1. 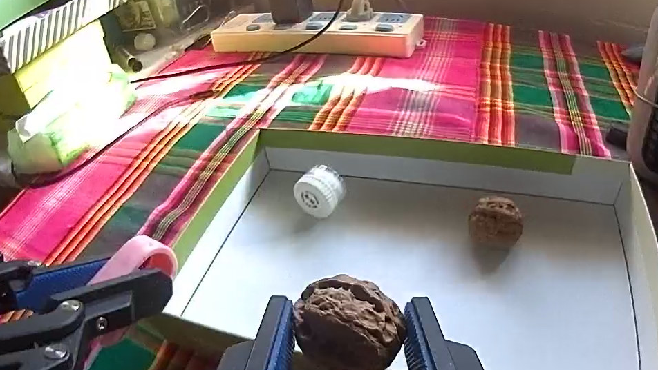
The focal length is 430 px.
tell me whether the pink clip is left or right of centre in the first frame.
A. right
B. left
B

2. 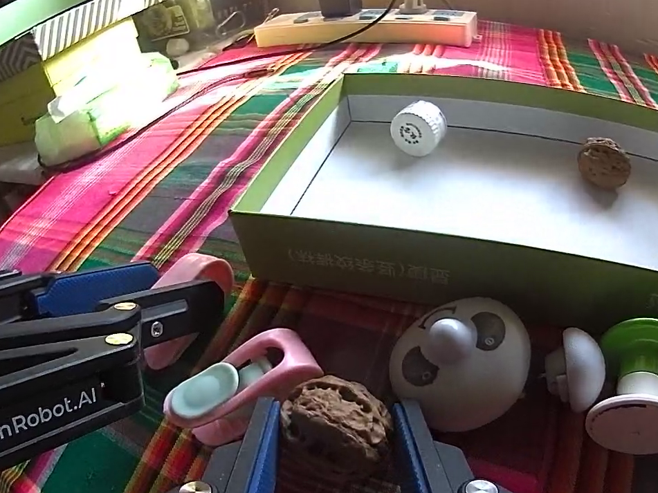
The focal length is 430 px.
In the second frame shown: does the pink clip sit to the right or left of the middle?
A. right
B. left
B

